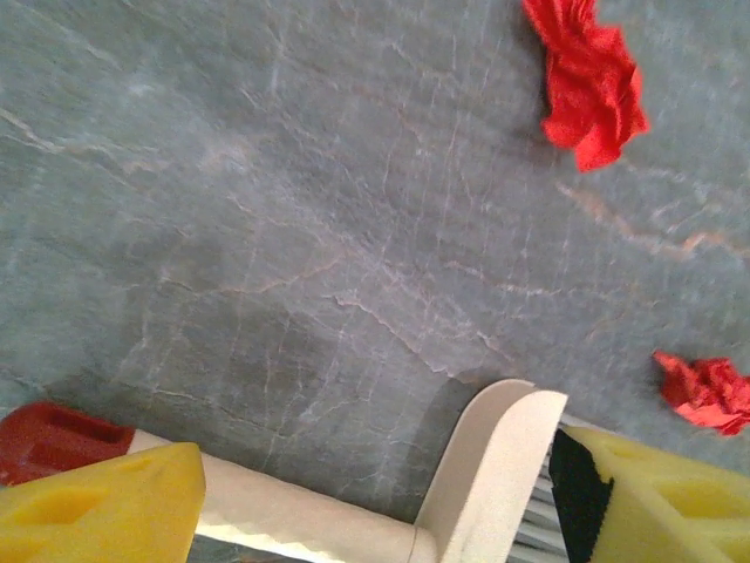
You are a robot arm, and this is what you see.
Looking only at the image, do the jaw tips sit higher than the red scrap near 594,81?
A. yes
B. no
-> B
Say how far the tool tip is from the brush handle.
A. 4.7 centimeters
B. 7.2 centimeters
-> B
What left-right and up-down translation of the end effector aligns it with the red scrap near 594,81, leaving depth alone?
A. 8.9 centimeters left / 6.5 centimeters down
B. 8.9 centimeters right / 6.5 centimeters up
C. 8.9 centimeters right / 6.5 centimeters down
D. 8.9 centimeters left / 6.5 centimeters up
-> B
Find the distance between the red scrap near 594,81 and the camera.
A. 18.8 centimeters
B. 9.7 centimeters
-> A
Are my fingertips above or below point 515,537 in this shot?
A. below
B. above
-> B
